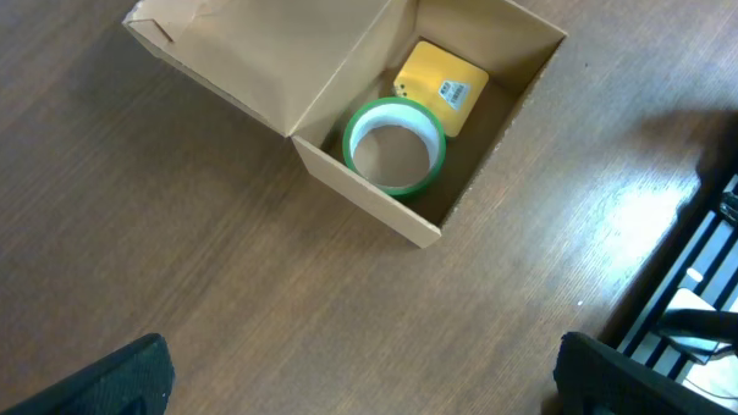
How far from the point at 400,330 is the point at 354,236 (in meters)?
0.097

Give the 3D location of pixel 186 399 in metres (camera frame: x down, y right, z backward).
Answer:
(0.175, -0.166, -0.356)

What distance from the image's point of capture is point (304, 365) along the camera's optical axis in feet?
1.183

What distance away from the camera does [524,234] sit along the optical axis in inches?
15.00

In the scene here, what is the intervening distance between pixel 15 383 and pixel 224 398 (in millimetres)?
194

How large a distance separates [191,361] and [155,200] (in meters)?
0.159

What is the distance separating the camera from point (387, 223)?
0.372 m

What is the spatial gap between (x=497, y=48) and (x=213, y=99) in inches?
11.36

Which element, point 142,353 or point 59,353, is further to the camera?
point 59,353

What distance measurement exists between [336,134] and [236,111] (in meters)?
0.107

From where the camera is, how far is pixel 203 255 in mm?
380

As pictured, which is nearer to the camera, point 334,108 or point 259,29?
point 259,29

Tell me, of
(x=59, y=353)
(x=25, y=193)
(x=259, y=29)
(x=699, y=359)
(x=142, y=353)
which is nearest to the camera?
(x=142, y=353)

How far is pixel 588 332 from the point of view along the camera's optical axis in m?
0.364

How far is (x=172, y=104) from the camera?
0.409m

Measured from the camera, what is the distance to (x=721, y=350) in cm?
33.0

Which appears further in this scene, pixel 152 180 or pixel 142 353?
pixel 152 180

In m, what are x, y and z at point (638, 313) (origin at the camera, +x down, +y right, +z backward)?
(0.095, 0.242, -0.351)

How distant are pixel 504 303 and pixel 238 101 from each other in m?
0.290

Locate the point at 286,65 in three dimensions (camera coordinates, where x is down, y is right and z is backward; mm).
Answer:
(-110, -64, -308)

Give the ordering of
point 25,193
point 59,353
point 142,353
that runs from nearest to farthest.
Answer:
point 142,353, point 59,353, point 25,193

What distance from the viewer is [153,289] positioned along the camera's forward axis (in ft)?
1.227

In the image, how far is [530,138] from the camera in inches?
15.71
